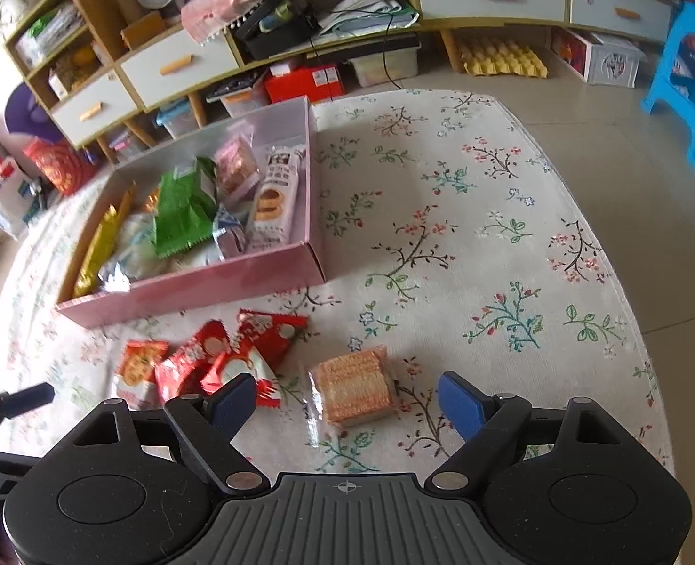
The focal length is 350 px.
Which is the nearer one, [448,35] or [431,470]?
[431,470]

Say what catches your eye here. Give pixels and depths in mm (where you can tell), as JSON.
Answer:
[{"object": "clear-wrapped wafer pack", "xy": [355, 388]}, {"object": "red packets", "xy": [235, 359], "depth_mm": 187}]

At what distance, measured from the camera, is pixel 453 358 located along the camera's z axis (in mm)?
193

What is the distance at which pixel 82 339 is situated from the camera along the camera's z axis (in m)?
0.266

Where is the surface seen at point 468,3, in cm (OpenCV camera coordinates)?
(33.4, -78.0, 70.4)

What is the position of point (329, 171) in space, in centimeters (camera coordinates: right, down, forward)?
(-1.6, -10.0, 30.5)

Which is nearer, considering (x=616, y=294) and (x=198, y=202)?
(x=616, y=294)

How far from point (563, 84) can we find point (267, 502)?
1.253 metres

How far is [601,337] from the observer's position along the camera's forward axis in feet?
0.559

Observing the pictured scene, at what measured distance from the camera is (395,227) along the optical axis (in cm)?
25.4

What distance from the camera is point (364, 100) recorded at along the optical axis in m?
0.364

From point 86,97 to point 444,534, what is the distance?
4.532ft

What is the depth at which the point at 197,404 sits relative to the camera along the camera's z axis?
91mm

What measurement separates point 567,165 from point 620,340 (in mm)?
676

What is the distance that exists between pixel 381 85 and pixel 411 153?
832mm

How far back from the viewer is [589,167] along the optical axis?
2.129 feet

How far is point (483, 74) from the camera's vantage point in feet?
2.983

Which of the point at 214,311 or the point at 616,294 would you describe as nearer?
the point at 616,294
